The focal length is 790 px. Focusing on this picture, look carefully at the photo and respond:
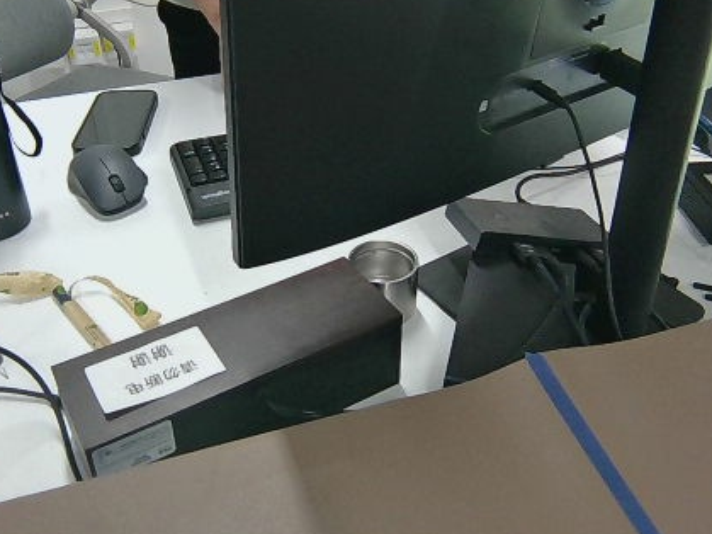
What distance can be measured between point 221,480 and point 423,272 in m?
0.326

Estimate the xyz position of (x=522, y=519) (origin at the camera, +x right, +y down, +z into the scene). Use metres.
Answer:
(0.080, 0.121, 0.389)

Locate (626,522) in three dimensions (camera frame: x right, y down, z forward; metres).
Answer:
(0.129, 0.122, 0.388)

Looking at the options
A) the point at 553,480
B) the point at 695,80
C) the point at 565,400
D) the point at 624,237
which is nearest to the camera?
the point at 553,480

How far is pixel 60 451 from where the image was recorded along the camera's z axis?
546 mm

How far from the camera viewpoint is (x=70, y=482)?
0.528 metres

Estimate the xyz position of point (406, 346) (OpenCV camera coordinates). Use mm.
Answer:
(40, 62, 626)

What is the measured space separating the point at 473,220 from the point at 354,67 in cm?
24.4

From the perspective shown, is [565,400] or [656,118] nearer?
[565,400]

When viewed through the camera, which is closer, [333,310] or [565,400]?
[565,400]

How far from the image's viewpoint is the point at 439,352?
0.622 m

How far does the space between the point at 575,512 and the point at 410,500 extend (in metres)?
0.079

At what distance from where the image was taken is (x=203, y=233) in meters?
0.743

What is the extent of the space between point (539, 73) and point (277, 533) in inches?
13.17

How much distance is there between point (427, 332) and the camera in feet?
2.094

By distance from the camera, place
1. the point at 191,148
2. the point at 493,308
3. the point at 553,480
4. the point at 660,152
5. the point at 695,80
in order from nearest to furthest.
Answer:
the point at 553,480, the point at 695,80, the point at 660,152, the point at 493,308, the point at 191,148

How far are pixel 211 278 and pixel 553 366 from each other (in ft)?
1.104

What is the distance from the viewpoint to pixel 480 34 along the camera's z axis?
18.44 inches

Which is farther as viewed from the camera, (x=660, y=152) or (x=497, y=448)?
(x=660, y=152)

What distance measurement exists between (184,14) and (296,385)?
2.438 feet

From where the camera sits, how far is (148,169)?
2.742 feet

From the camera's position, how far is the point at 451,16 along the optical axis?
1.470 feet

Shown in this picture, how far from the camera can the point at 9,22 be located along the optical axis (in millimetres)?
1613
